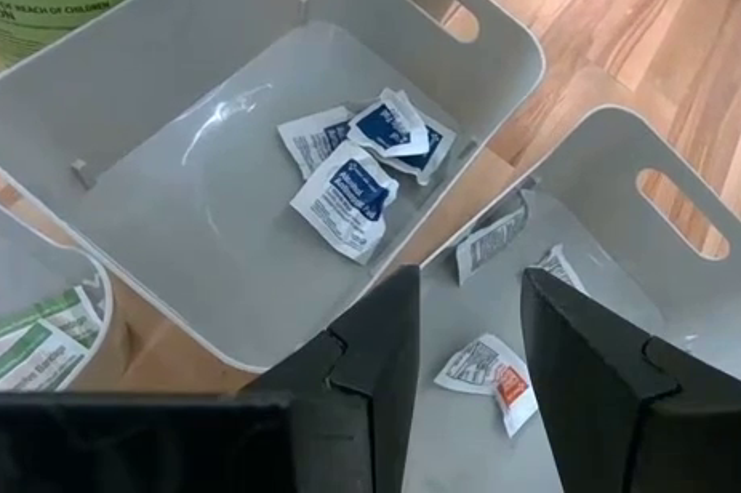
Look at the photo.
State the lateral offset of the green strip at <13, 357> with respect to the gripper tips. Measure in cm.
left: 16.8cm
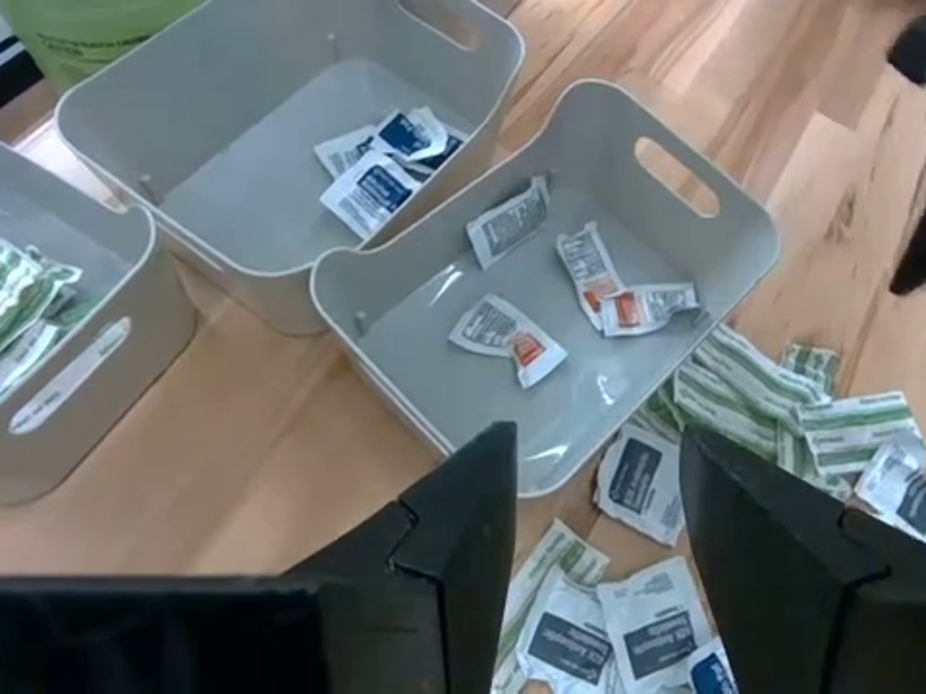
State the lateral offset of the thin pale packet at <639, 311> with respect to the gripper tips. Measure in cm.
right: 4.5cm
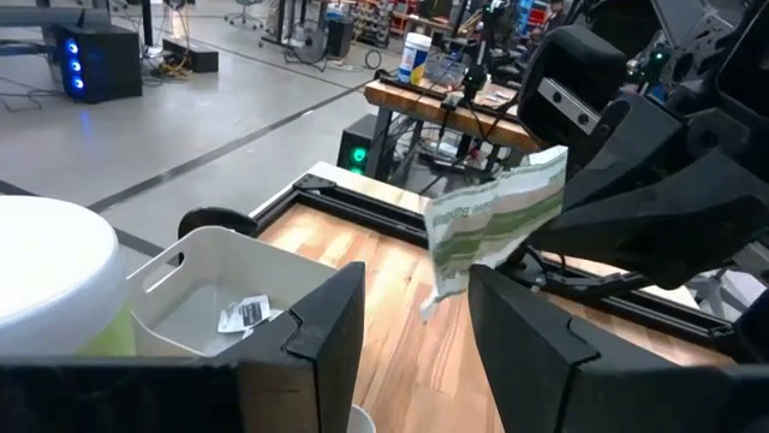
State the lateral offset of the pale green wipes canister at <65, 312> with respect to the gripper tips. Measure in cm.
left: 14.8cm
